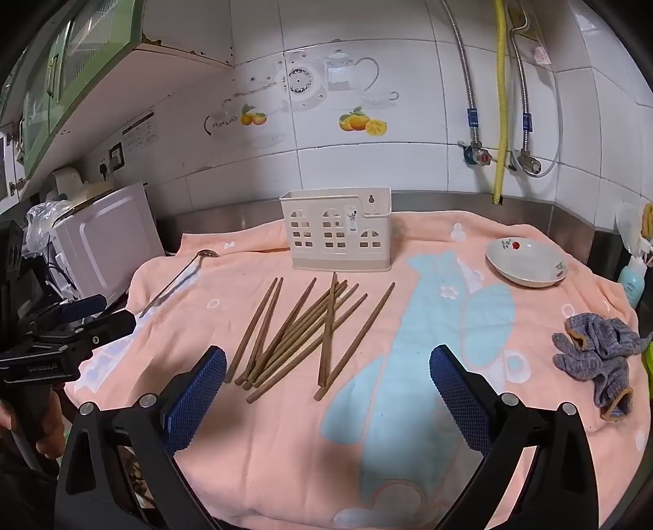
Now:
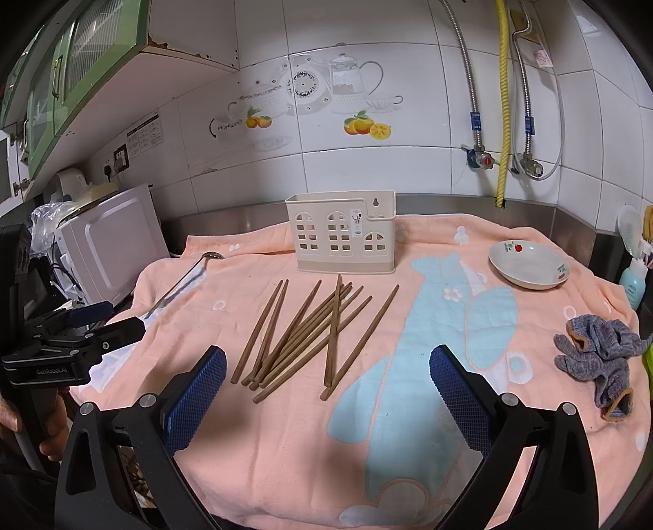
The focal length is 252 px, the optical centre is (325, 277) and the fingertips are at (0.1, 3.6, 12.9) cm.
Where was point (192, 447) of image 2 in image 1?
[191, 447]
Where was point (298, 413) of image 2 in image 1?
[292, 413]
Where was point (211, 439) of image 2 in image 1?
[205, 439]
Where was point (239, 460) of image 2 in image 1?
[232, 460]
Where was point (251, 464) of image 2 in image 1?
[244, 464]
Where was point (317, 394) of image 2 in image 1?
[311, 393]
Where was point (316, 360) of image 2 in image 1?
[310, 359]
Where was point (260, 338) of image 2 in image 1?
[253, 337]
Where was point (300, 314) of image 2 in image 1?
[294, 313]
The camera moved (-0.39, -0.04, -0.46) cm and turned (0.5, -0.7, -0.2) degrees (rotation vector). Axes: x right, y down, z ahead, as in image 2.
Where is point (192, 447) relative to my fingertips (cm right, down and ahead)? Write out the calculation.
Same point in image 1: (191, 447)
Lens distortion: too large to triangulate
Depth: about 19.4 cm
Right of the camera: about -14.1 cm
Down from the camera: about 18.1 cm
From the fingertips = (right, down, depth) - fingertips = (-14.1, 18.1, 19.4) - (0.1, 3.6, 12.9) = (-14.2, 14.5, 6.5) cm
Would closing now pinch that exact spot? no
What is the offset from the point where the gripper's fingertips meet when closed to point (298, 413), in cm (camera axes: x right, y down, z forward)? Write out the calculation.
Same point in image 1: (292, 413)
Lens distortion: too large to triangulate
Depth: about 23.5 cm
Right of the camera: about -2.8 cm
Down from the camera: about 14.2 cm
From the fingertips = (right, down, depth) - fingertips = (-2.8, 14.2, 23.5) - (0.1, 3.6, 12.9) = (-2.9, 10.6, 10.6) cm
Would closing now pinch that exact spot? no
